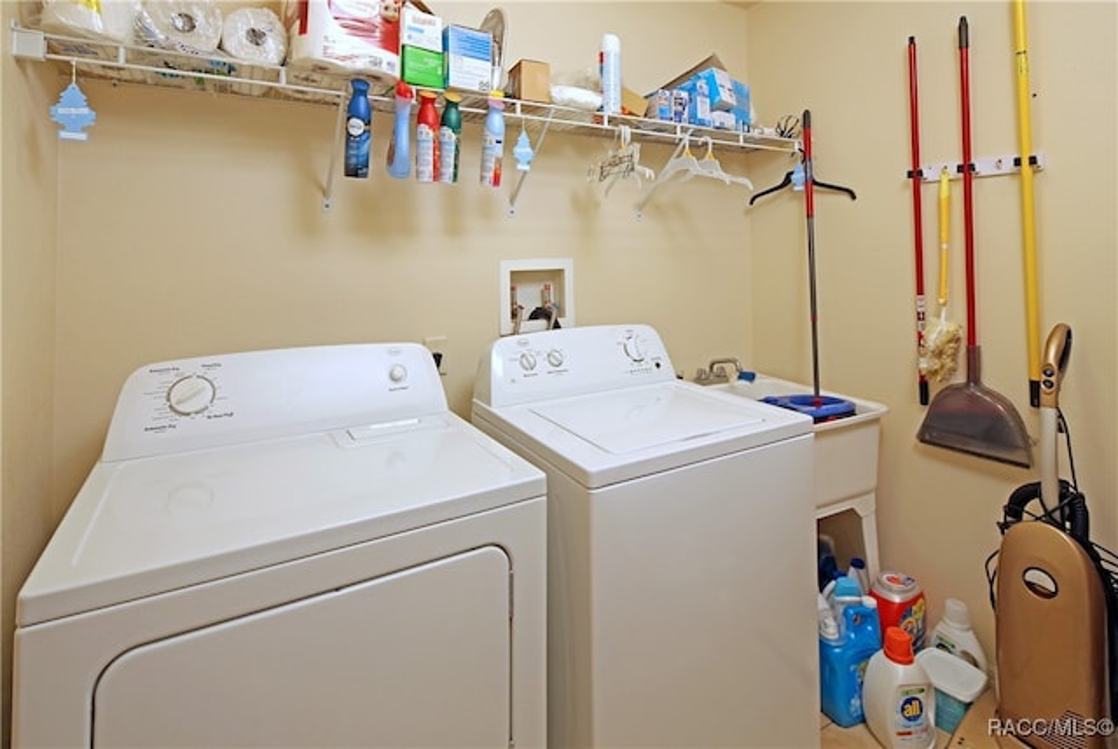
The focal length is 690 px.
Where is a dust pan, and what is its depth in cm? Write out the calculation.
Pixel: (970, 398)
Opposite edges: (959, 21), (977, 454)
Apparent size = sqrt((977 - 959)^2 + (454 - 21)^2) = 433 px
Physical size: about 95.1 cm
Depth = focal length * physical size / apparent size = 690 * 95.1 / 433 = 151.5 cm
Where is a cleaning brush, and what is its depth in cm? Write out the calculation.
Pixel: (942, 327)
Opposite edges: (940, 381), (945, 168)
Apparent size = sqrt((945 - 940)^2 + (381 - 168)^2) = 213 px
Physical size: about 47.9 cm
Depth = focal length * physical size / apparent size = 690 * 47.9 / 213 = 155.2 cm
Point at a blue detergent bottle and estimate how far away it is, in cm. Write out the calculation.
Pixel: (848, 662)
Opposite edges: (835, 721), (863, 596)
Apparent size = sqrt((863 - 835)^2 + (721 - 596)^2) = 128 px
Physical size: about 28.4 cm
Depth = focal length * physical size / apparent size = 690 * 28.4 / 128 = 153.1 cm
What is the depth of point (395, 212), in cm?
148.6
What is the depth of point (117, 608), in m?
0.800
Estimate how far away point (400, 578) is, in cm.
94.0
